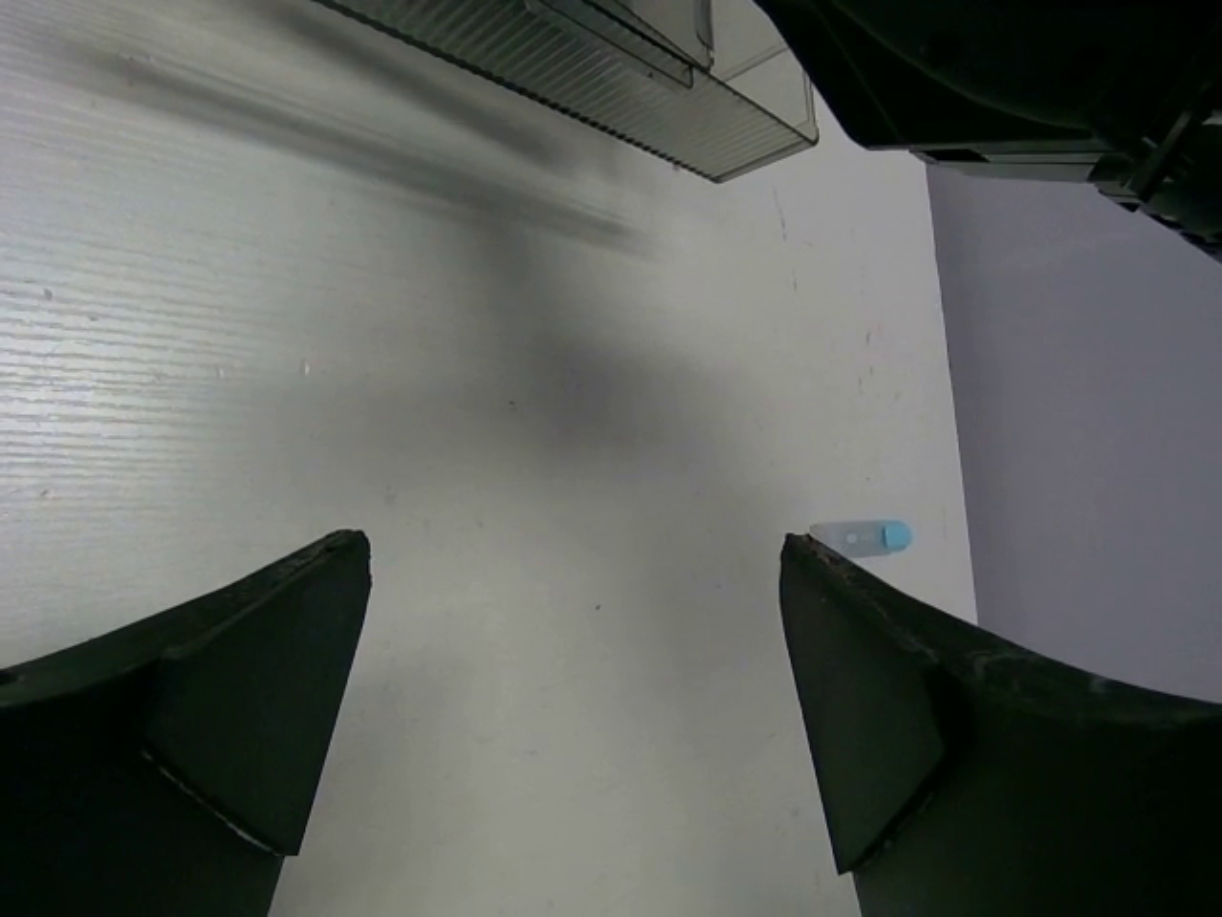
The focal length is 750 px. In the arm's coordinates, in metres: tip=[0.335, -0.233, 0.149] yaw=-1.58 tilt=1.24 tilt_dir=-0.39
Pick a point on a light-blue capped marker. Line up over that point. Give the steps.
Light-blue capped marker: pixel (863, 541)
Going straight down, the gripper lands at: (276, 571)
Error right in the image ~ 0.385 m
Error up in the image ~ 0.035 m
Image right, in the arm's axes = (cos(yaw), sin(yaw)) = (cos(-1.58), sin(-1.58)) = (-0.009, -1.000)
Image up, in the arm's axes = (-sin(yaw), cos(yaw)) = (1.000, -0.009)
Move = error right * image right + error up * image up = 0.385 * (-0.009, -1.000) + 0.035 * (1.000, -0.009) = (0.032, -0.385) m
Goal = tip + move = (0.335, -0.233) + (0.032, -0.385) = (0.367, -0.618) m
Distance to move = sqrt(0.032**2 + (-0.385)**2) = 0.386 m
Lined up already (within 0.02 m)? 0.386 >= 0.02, so no
